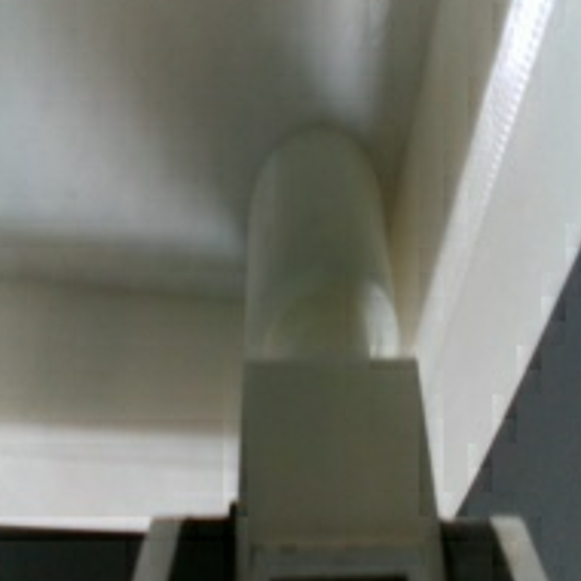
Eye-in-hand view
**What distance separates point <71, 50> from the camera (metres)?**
0.100

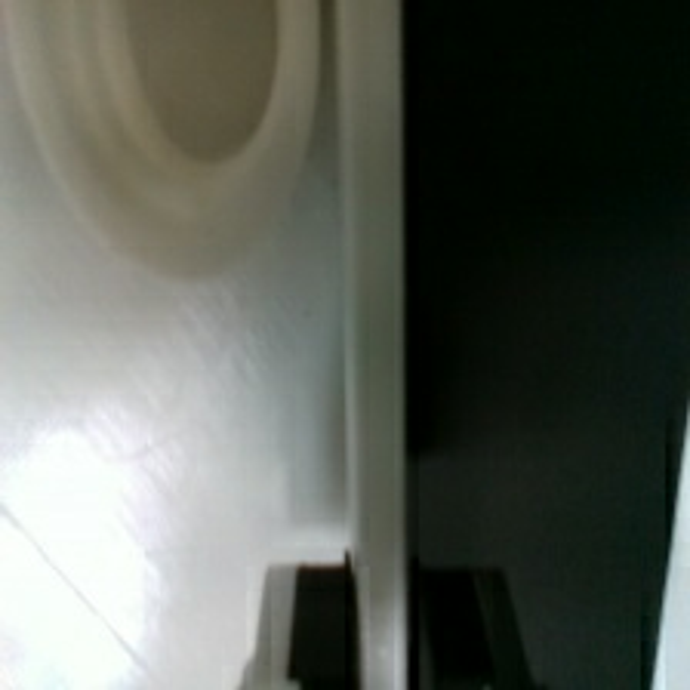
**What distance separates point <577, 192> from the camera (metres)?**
0.096

